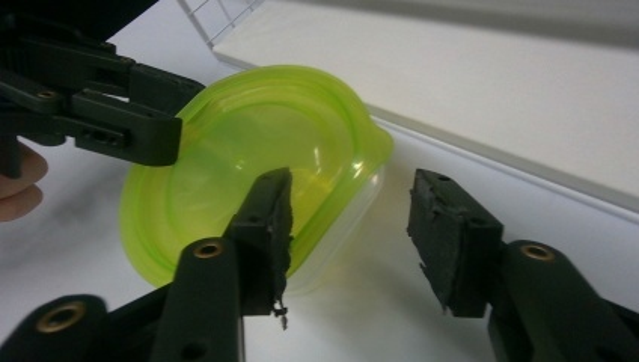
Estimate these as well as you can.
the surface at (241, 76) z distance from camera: 0.155m.
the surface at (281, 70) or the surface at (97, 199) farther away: The surface at (97, 199).
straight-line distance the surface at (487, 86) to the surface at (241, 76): 0.126m.
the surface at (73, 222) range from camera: 0.234m.
